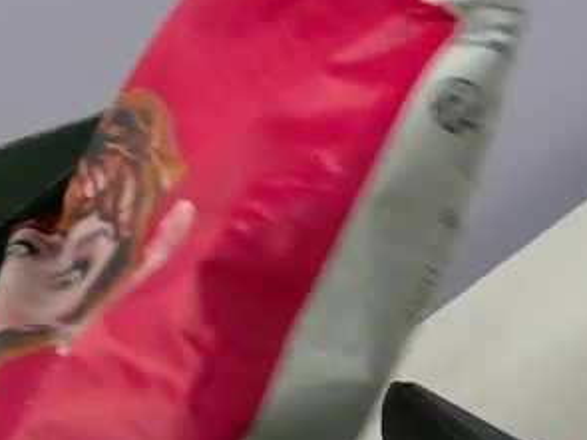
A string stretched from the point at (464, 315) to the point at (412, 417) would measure 0.483m.
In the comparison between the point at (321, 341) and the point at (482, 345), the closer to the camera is the point at (321, 341).
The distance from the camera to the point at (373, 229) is 0.084m.
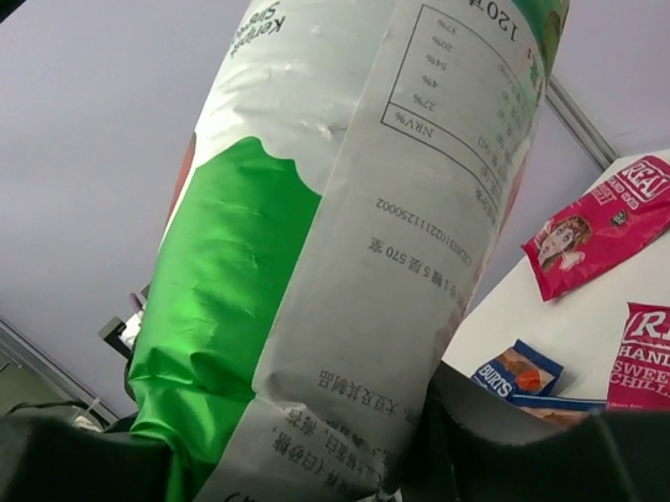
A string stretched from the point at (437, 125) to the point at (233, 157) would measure 0.039m.
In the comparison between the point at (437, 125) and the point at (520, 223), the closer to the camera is the point at (437, 125).
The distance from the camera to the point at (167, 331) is 0.081m.
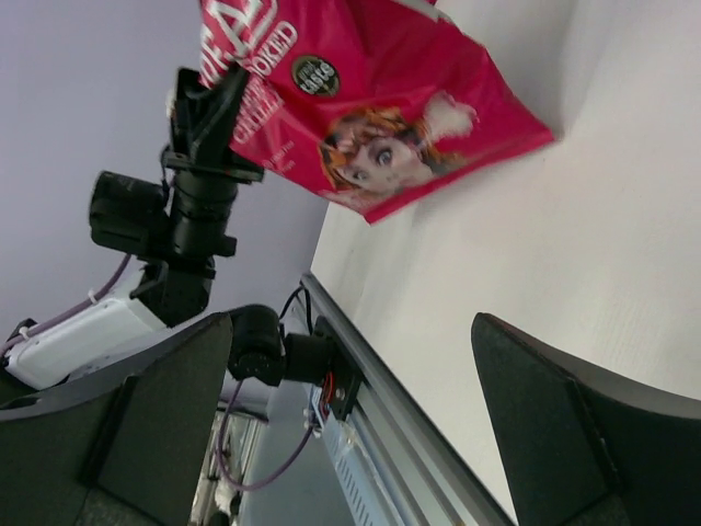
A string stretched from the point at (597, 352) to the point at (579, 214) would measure 0.081m.
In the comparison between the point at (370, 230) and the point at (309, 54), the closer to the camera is the point at (309, 54).
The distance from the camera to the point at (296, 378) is 0.545m.
